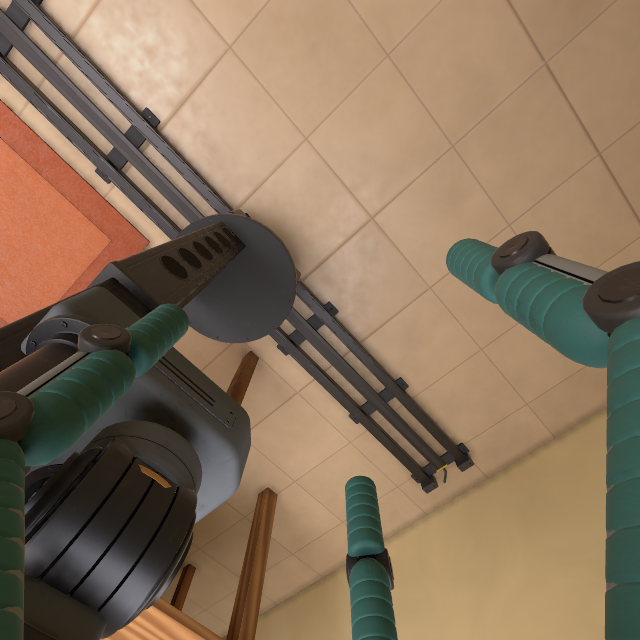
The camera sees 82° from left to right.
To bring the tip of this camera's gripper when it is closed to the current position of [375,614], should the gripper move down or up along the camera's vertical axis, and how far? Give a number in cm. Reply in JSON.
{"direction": "down", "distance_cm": 8.3}

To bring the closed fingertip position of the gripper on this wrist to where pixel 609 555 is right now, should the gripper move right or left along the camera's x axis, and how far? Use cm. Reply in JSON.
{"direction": "right", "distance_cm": 3.0}

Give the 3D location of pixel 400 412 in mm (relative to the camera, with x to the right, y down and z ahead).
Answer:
(364, 418, 1664)

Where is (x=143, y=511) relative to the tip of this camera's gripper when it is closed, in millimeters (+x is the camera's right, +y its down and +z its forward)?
(-128, 114, 92)

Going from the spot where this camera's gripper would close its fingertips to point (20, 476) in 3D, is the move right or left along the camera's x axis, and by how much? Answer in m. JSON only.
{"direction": "left", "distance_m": 0.065}

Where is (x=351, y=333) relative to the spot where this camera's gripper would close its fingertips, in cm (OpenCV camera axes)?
(12.6, 3.6, 136.6)

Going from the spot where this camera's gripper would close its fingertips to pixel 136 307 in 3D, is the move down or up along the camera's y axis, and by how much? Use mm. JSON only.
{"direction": "up", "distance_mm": 39}

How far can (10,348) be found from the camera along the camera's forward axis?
0.363 metres

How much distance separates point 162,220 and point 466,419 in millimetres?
1519

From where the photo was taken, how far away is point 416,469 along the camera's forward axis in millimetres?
1728

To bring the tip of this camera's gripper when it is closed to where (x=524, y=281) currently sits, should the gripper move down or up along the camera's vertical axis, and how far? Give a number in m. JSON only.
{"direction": "up", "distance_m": 0.030}

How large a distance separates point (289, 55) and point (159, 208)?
68.6 centimetres

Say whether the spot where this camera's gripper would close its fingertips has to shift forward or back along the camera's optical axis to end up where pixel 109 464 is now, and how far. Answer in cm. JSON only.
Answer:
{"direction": "forward", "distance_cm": 9.6}

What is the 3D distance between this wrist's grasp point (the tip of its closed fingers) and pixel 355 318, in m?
1.349

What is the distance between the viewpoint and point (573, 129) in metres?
1.248

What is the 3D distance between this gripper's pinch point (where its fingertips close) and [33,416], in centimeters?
10.8

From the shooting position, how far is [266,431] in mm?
1717

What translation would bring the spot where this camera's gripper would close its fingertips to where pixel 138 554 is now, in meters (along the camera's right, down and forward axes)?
(-0.125, 0.136, 0.079)

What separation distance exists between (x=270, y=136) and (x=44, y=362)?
118.9 cm

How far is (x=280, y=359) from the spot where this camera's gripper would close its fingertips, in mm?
1434
